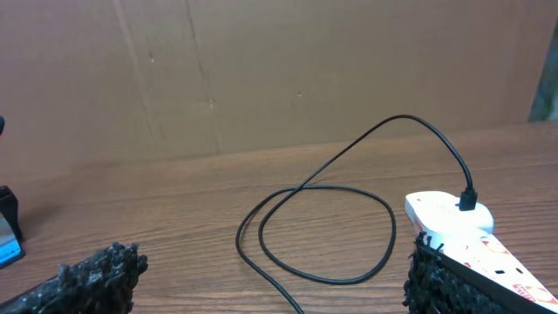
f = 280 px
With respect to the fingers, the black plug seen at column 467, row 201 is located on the right.
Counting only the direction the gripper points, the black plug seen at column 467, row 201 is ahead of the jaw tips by 167 millimeters.
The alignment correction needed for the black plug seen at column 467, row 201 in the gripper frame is 190 millimeters to the right and 87 millimeters down.
